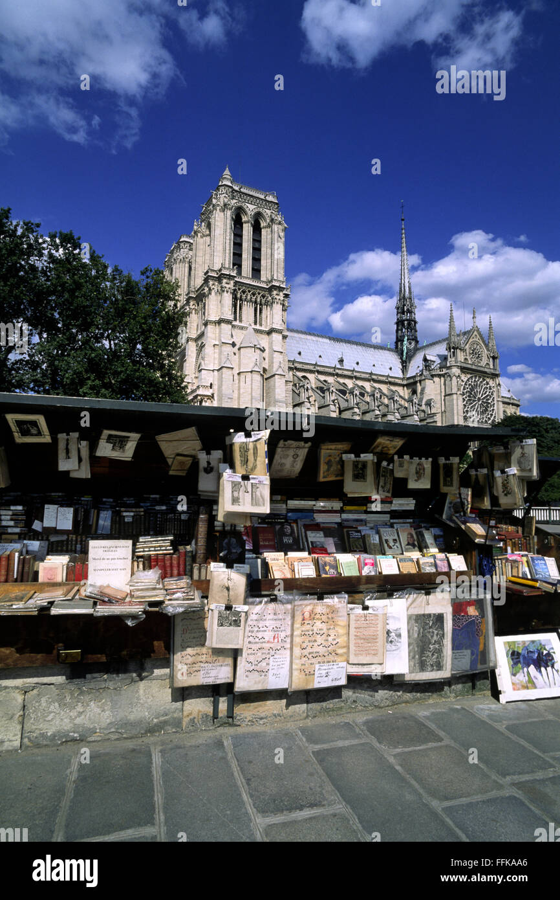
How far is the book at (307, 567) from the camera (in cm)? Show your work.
Opposite edges: (293, 567), (317, 567)
Actual size ≈ 28.6 cm
Size in pixels = 317 - 293 = 24 px
Focal length ≈ 450 px
Depth = focal length × actual size / size in pixels = 450 × 28.6 / 24 = 536.2 cm
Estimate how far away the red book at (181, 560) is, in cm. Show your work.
Opposite edges: (182, 548), (182, 576)
Actual size ≈ 32.6 cm
Size in pixels = 576 - 548 = 28 px
Depth = focal length × actual size / size in pixels = 450 × 32.6 / 28 = 523.9 cm
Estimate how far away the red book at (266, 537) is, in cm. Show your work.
Opposite edges: (260, 524), (260, 554)
Actual size ≈ 37.2 cm
Size in pixels = 554 - 524 = 30 px
Depth = focal length × actual size / size in pixels = 450 × 37.2 / 30 = 558.0 cm
